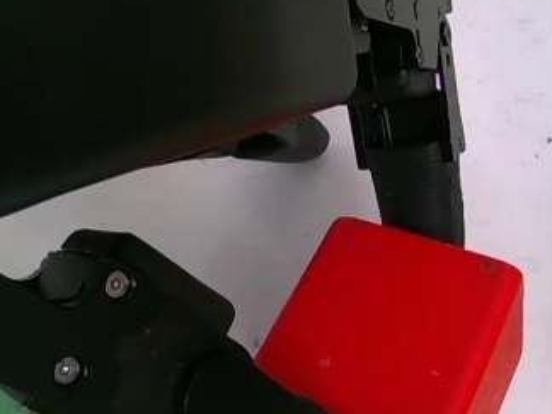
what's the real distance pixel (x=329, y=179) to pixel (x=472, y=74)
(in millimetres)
Approx. 78 mm.
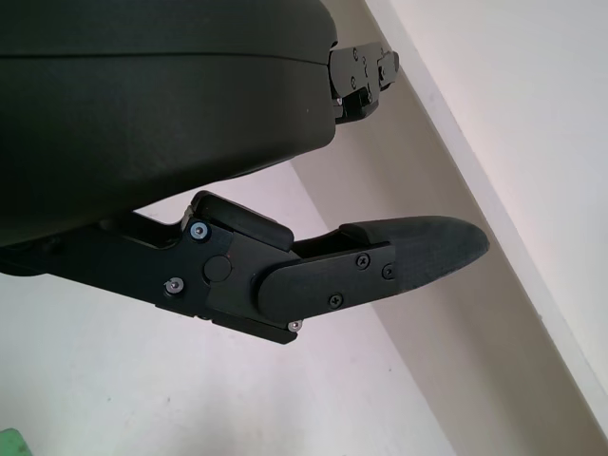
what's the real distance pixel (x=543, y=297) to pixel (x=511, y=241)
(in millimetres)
Approx. 97 mm.
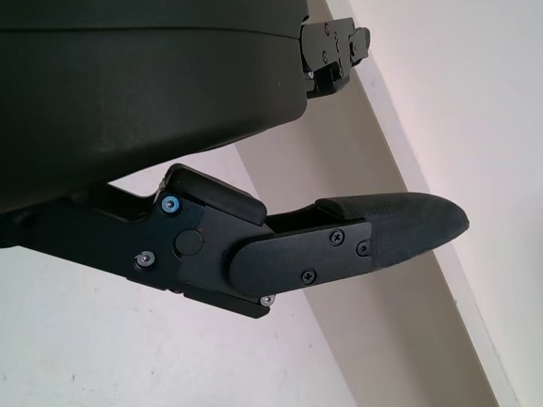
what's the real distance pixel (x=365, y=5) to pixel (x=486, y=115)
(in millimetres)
Approx. 214 mm.
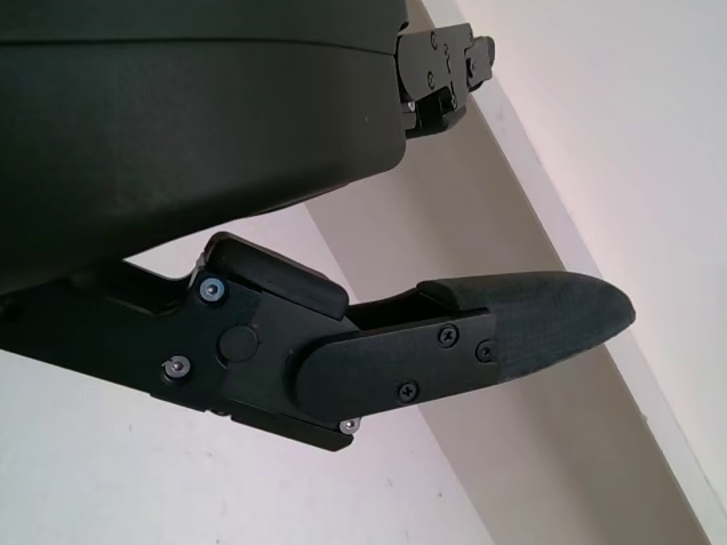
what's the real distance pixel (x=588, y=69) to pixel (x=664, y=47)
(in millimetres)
Approx. 66 mm.
